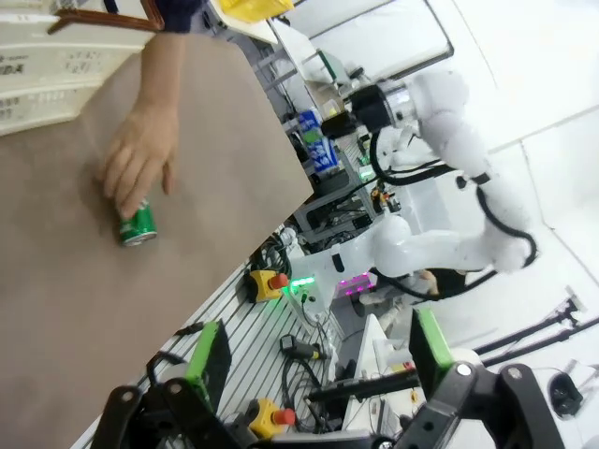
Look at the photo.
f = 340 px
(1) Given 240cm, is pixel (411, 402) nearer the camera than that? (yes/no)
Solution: Yes.
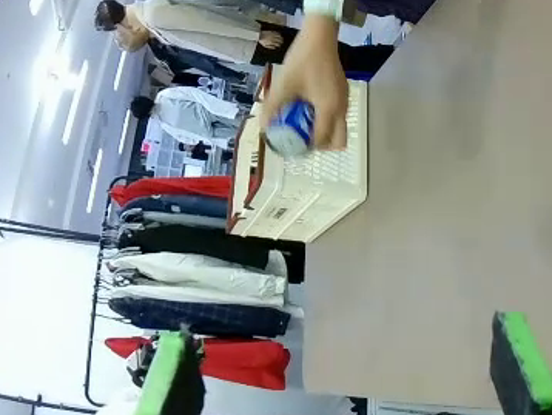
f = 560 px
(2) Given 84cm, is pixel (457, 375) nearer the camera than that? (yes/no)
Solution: Yes.
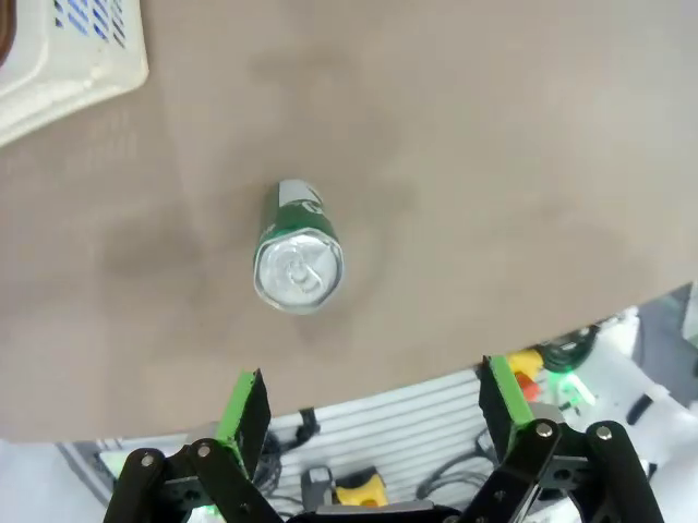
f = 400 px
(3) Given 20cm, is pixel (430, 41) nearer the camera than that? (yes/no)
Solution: No.
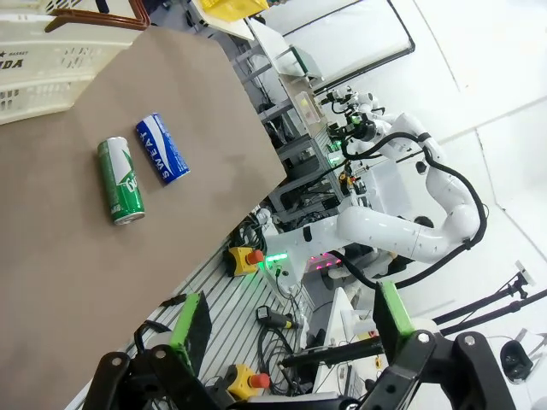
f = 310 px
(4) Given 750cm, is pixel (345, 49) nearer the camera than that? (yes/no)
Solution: Yes.
